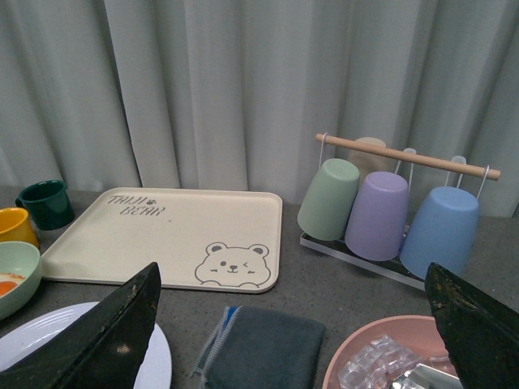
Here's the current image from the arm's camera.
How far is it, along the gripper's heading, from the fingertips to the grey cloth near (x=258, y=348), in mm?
157 millimetres.
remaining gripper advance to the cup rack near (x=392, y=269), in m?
0.287 metres.
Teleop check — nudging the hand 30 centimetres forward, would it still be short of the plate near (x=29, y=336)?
No.
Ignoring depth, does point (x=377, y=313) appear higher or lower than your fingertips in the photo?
Lower.
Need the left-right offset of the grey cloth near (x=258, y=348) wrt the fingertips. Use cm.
Left 1.0 centimetres.
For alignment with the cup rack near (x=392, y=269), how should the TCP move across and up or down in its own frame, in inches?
Right 7.4 inches; down 10.3 inches.
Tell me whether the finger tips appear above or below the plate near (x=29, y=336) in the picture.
Above.
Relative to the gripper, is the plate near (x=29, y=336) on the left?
Yes.
